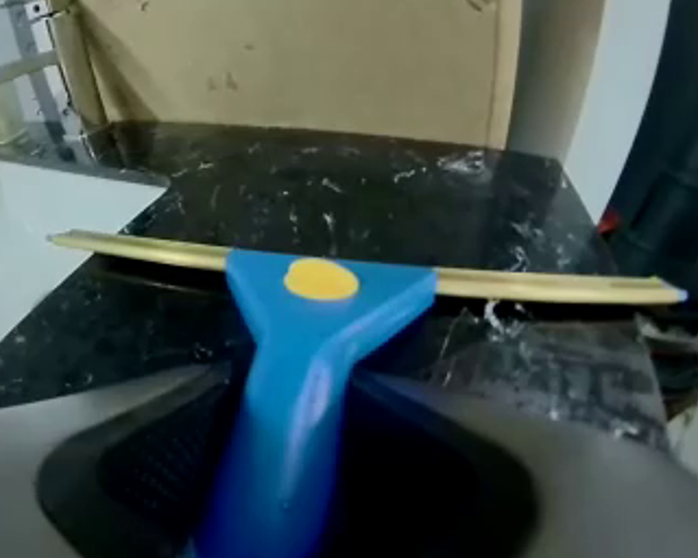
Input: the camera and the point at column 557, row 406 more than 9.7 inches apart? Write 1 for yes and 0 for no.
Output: 0
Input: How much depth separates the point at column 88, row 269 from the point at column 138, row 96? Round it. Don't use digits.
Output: five inches
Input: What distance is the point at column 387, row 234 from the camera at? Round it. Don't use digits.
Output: seven inches
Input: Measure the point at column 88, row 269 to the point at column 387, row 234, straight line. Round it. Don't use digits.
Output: seven inches
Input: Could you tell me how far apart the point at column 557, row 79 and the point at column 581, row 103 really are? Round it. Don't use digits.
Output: four inches
